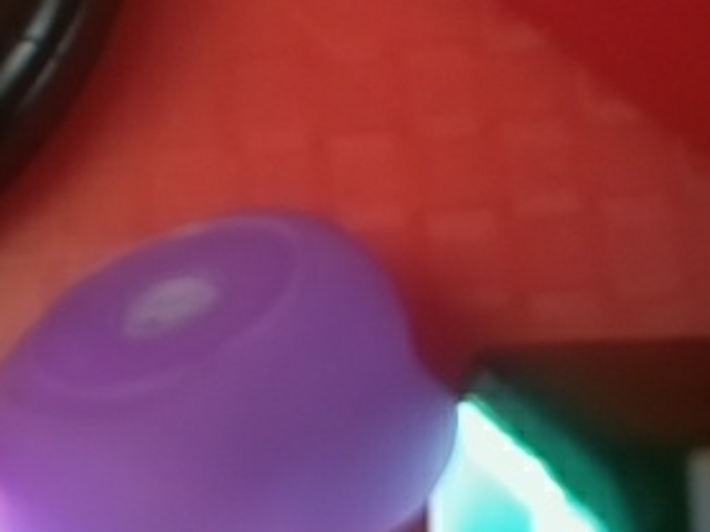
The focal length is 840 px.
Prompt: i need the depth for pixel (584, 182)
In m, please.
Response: 0.080

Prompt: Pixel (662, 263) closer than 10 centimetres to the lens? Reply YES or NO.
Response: YES

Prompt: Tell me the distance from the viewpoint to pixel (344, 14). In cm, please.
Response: 7.9

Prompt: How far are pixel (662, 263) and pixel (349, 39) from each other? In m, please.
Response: 0.035

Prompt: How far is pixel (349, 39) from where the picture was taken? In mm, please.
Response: 79

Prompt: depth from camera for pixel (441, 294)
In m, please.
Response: 0.077

